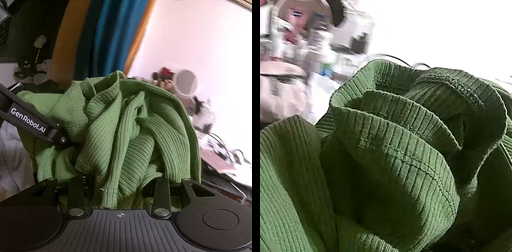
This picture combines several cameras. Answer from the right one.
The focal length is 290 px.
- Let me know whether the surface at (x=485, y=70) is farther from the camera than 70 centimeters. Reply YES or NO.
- YES
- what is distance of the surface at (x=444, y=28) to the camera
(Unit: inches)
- 50.5 inches
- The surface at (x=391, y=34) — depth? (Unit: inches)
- 47.1 inches
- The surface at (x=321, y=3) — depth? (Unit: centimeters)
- 55.9 centimeters
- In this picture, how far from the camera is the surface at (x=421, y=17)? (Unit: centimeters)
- 121.3 centimeters
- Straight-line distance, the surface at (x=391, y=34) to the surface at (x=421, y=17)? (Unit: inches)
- 6.3 inches
